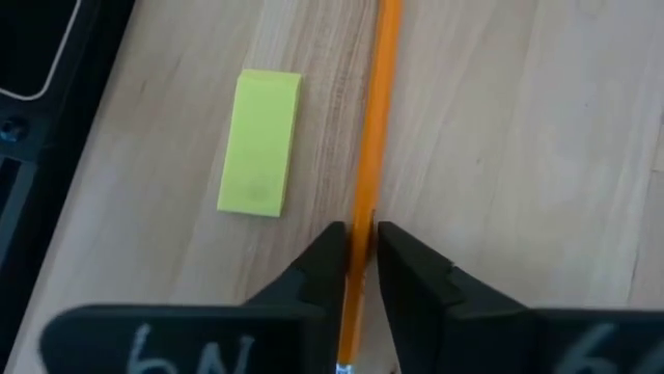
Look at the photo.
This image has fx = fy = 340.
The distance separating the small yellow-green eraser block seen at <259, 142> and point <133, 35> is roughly 6.0 cm.
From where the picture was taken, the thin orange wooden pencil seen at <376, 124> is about 10.1 cm away.
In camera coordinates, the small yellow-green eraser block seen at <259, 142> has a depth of 10.0 cm.
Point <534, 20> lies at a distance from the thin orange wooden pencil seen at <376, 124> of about 6.1 cm.
